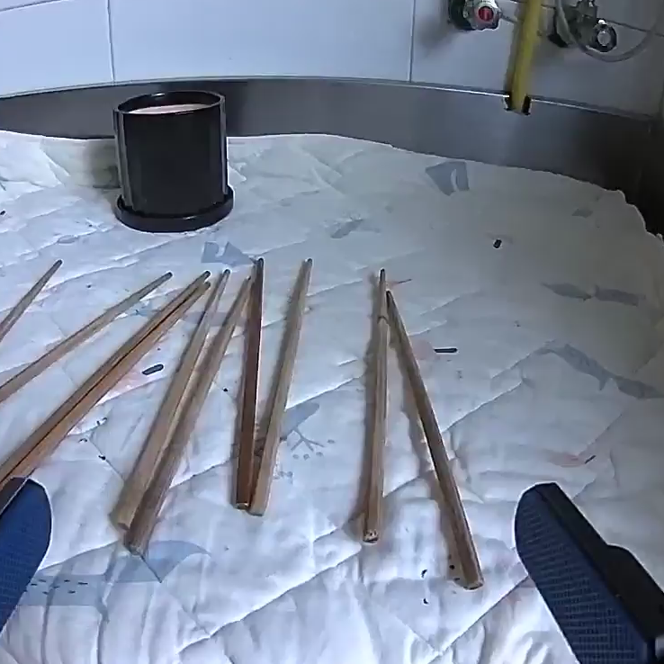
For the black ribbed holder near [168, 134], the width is 9.9 centimeters.
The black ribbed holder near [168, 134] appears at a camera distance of 44.9 centimeters.
